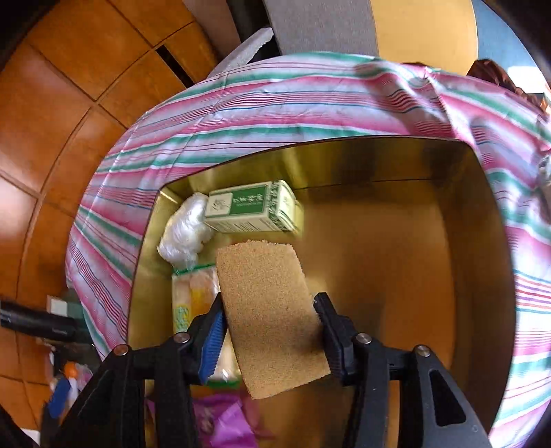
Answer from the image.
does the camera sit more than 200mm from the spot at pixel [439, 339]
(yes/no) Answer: No.
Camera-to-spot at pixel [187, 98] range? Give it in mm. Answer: About 350mm.
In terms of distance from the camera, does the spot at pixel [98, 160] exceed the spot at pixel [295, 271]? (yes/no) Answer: Yes.
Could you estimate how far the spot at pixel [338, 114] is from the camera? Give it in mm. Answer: About 198mm.
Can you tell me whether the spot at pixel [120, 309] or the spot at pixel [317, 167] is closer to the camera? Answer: The spot at pixel [317, 167].
